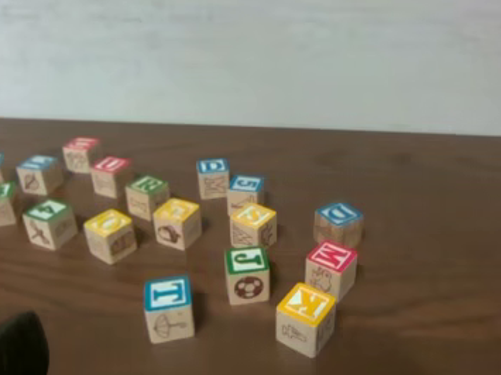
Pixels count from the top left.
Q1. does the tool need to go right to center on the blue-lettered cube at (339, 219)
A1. Yes.

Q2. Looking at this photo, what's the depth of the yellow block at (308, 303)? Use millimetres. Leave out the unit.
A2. 299

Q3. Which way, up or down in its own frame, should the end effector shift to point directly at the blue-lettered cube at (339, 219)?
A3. down

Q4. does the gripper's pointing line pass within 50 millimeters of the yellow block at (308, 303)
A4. No.

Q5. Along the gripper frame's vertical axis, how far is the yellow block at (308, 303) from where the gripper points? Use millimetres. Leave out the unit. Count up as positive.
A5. -124

